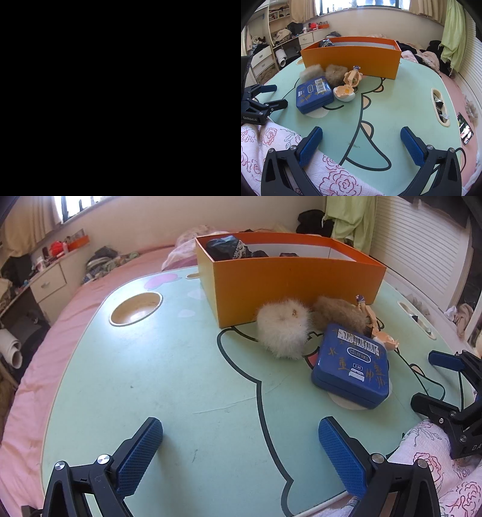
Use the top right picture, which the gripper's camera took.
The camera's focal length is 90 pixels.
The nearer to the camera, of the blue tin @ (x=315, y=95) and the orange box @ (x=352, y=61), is the blue tin.
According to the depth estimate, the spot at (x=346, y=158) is 9 cm from the camera.
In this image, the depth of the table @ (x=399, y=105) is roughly 14 cm.
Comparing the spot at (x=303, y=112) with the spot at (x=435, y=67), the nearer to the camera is the spot at (x=303, y=112).
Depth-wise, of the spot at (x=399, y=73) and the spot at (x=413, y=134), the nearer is the spot at (x=413, y=134).
